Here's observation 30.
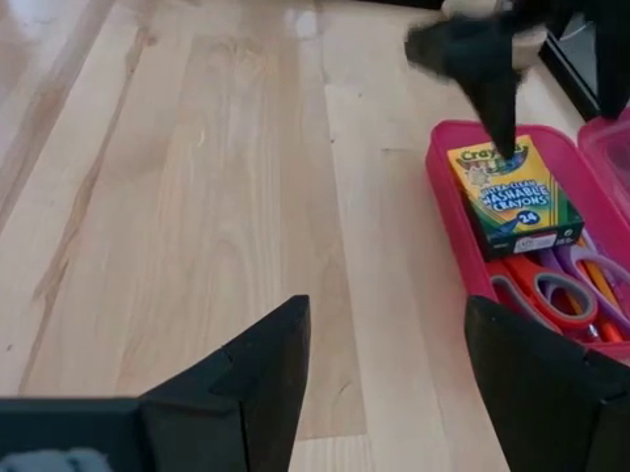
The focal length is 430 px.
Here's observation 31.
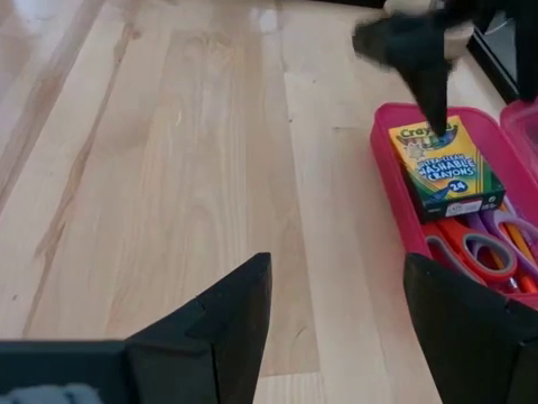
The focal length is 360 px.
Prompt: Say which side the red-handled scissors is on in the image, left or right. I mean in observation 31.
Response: Right.

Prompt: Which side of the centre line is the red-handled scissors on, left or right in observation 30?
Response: Right.

